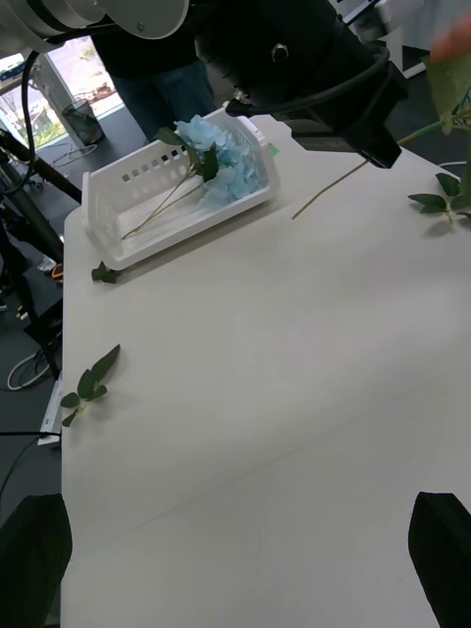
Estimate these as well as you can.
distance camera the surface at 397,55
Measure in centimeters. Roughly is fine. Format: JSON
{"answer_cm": 231}

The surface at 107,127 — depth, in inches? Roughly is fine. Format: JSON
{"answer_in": 158}

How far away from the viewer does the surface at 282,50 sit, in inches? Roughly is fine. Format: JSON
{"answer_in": 11}

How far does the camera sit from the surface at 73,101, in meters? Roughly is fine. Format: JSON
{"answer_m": 3.76}

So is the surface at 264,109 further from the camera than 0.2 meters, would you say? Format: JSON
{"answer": true}

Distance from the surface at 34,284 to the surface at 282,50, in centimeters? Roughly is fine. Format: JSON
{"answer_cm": 206}

